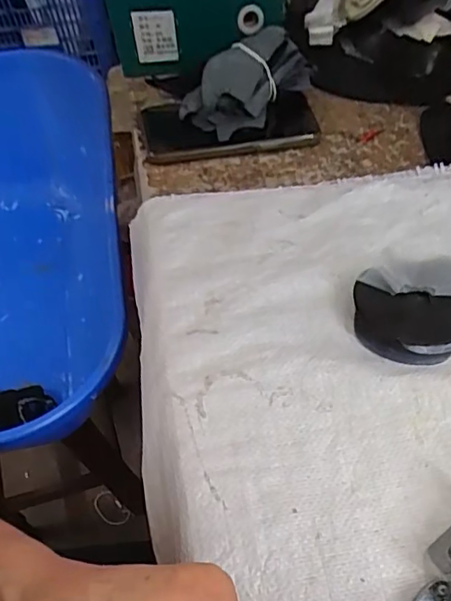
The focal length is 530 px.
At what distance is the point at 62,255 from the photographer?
82.7 cm

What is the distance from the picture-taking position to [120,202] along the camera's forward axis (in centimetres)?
113.8

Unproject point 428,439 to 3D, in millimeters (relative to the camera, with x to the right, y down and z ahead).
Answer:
(137, 94, 339)

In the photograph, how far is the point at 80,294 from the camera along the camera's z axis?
757 millimetres

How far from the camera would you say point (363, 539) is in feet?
0.97

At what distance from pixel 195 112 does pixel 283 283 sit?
21.3cm

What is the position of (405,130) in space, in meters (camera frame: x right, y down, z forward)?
(0.183, -0.161, 0.575)

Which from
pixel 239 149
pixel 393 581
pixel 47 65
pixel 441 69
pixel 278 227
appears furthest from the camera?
pixel 47 65

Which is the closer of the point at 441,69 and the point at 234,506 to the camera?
the point at 234,506

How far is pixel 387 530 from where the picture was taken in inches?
11.73

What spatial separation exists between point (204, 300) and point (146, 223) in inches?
3.99

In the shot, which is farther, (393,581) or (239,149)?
(239,149)

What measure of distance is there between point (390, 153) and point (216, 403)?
1.056 ft

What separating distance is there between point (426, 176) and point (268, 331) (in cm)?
22.6

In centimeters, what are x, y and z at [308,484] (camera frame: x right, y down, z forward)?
(5.4, 11.8, 32.3)

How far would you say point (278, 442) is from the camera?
0.34 m

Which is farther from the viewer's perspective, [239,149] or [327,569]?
[239,149]

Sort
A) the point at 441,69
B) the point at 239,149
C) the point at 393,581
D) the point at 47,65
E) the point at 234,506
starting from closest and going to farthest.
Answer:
the point at 393,581 < the point at 234,506 < the point at 239,149 < the point at 441,69 < the point at 47,65

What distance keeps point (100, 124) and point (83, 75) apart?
5.9 cm

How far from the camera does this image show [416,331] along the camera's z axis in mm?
381

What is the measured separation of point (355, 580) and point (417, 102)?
0.49m

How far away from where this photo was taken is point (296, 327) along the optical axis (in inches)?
16.03

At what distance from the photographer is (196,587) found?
0.18 m
